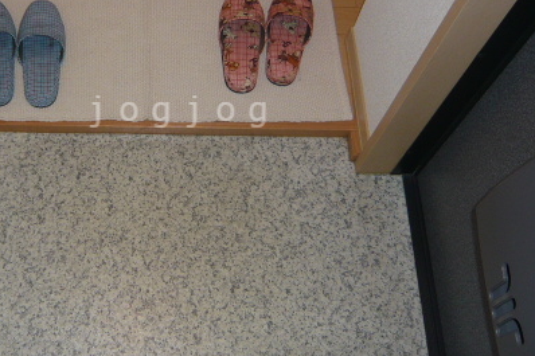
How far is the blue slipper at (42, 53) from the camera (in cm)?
141.8
